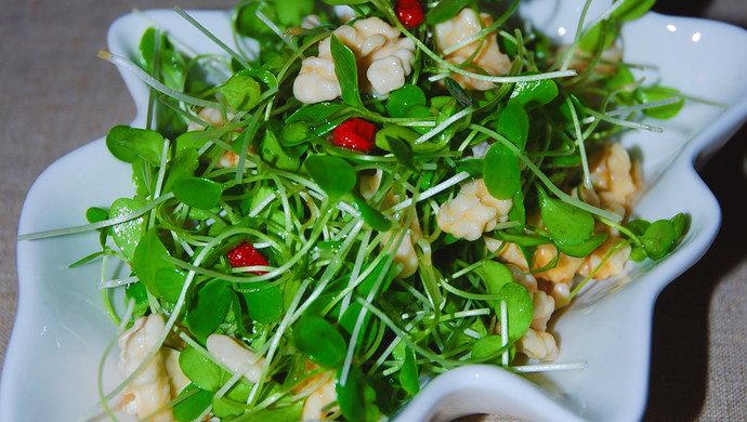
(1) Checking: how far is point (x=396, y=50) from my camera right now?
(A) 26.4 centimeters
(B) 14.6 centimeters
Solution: A
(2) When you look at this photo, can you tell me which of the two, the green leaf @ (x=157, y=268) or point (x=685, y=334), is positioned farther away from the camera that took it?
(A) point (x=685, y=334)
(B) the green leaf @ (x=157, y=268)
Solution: A
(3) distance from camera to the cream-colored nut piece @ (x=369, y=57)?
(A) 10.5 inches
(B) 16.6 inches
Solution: A
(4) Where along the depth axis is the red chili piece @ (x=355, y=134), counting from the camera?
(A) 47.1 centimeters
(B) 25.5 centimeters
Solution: B
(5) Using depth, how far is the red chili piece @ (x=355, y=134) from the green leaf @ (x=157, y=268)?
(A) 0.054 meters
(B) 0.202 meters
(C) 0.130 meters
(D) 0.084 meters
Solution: A
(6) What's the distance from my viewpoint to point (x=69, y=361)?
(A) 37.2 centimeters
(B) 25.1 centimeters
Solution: B
